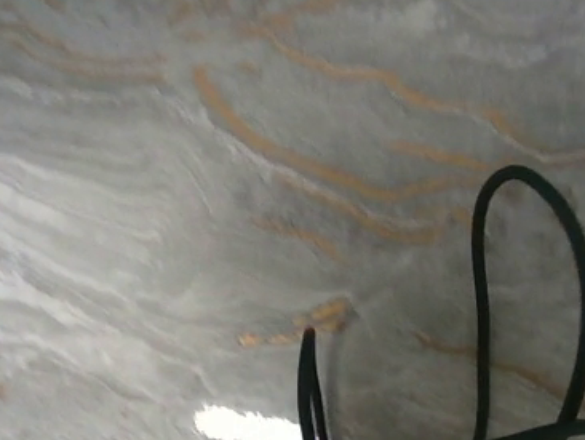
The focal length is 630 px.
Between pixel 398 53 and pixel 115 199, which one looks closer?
pixel 398 53

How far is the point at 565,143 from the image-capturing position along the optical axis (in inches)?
3.59

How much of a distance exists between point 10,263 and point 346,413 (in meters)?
0.081

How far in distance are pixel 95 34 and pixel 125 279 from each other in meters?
0.048

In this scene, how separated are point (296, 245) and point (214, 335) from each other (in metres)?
0.024

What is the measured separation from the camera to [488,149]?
3.76 inches

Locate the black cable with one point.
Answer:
(480, 306)

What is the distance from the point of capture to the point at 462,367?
99mm

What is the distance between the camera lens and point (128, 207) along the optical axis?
0.406 ft

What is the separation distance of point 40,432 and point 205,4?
0.098 m

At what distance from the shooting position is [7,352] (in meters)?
0.140

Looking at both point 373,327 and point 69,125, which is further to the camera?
point 69,125

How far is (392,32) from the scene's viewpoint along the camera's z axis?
100 millimetres

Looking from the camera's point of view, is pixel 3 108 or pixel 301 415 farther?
pixel 3 108

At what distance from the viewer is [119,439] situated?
129 millimetres

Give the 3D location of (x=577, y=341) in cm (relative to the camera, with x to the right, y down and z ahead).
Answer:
(4.3, 1.8, 9.2)

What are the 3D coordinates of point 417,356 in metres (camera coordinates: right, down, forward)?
(0.021, 0.023, 0.102)

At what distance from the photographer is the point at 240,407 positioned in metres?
0.117
